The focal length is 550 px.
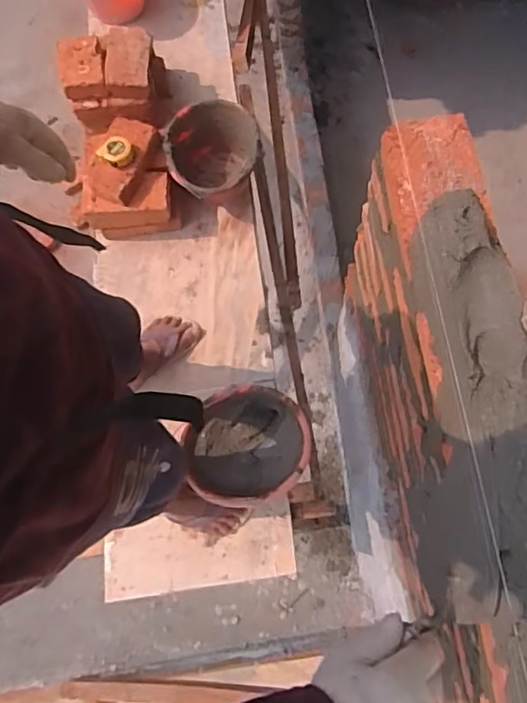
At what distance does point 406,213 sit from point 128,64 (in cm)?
101.7

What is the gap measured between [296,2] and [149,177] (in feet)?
5.05

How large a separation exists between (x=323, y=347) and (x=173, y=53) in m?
1.43

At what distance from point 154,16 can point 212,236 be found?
2.524 ft

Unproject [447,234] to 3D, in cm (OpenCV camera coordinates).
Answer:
(19.6, -12.9, 54.9)

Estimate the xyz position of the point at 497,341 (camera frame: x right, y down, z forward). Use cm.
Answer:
(23.0, -1.6, 52.0)

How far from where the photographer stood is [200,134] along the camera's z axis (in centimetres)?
136.4

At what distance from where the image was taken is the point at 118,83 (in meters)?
1.28

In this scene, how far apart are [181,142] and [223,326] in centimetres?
48.6

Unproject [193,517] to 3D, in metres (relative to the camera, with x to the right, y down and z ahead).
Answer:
(-0.137, 0.327, 1.225)

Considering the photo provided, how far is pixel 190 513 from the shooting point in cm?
121.3

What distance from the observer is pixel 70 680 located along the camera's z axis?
235.7 cm

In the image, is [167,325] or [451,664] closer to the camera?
[451,664]

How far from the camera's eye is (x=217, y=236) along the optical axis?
140.0 cm

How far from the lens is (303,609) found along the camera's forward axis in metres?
2.31

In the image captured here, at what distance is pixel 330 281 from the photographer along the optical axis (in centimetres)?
235.5

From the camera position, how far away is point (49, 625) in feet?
8.10

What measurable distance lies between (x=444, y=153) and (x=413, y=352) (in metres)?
0.24

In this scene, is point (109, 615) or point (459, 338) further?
point (109, 615)

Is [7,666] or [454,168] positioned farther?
[7,666]

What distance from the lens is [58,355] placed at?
0.35 meters

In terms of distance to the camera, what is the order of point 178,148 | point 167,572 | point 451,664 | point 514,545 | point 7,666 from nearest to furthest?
point 514,545, point 451,664, point 167,572, point 178,148, point 7,666

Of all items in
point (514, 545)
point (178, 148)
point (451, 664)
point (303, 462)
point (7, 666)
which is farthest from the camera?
point (7, 666)
